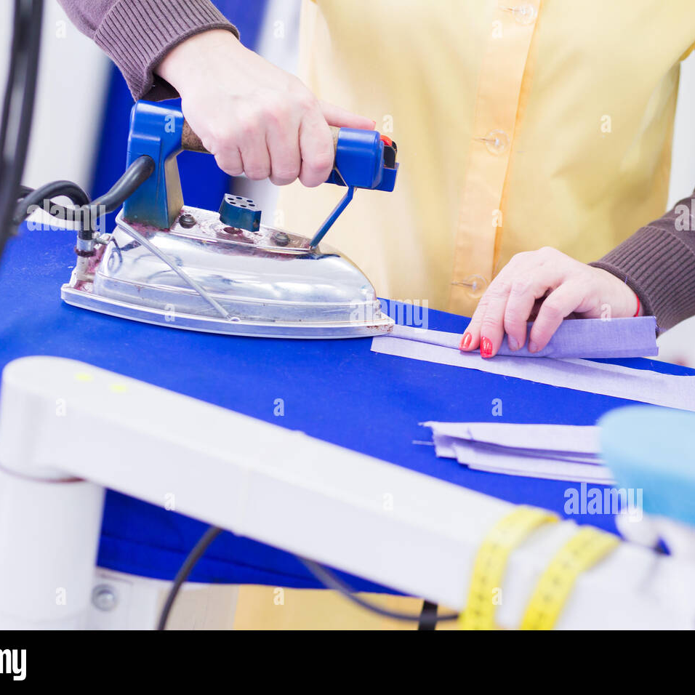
Tell me how far it is between the yellow measuring tape at <496, 565> and the white fabric strip at <559, 373>. Report lengths in centimetres. 36.6
how long the blue iron handle is in centimetres? 19.2
between the brown knit cuff at <659, 274> and the yellow measuring tape at <496, 565> which is further from camera brown knit cuff
how far is it the brown knit cuff at <659, 274> to the blue iron handle at <178, 137>
Report lengths in centimetres. 39.1
